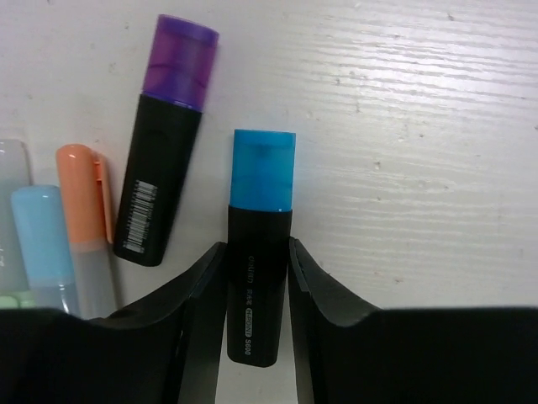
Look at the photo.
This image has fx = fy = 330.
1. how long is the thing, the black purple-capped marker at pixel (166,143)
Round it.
approximately 10cm
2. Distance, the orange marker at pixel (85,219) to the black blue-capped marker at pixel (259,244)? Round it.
approximately 8cm
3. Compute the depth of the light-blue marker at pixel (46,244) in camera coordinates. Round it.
approximately 15cm
